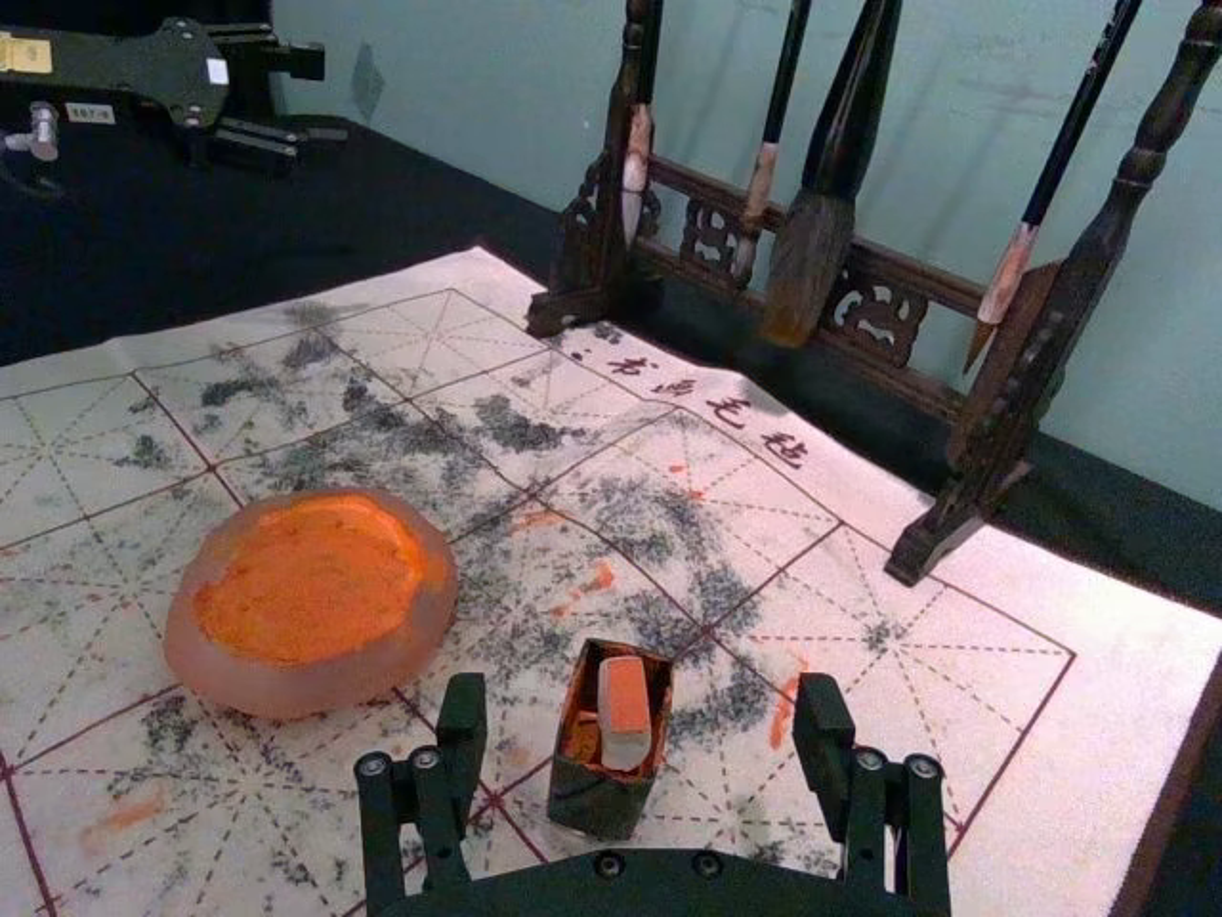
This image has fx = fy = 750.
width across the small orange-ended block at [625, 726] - 0.011 m
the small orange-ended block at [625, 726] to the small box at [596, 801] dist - 0.046 m
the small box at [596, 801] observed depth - 0.197 m
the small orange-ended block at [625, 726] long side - 0.028 m
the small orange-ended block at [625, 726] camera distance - 0.165 m
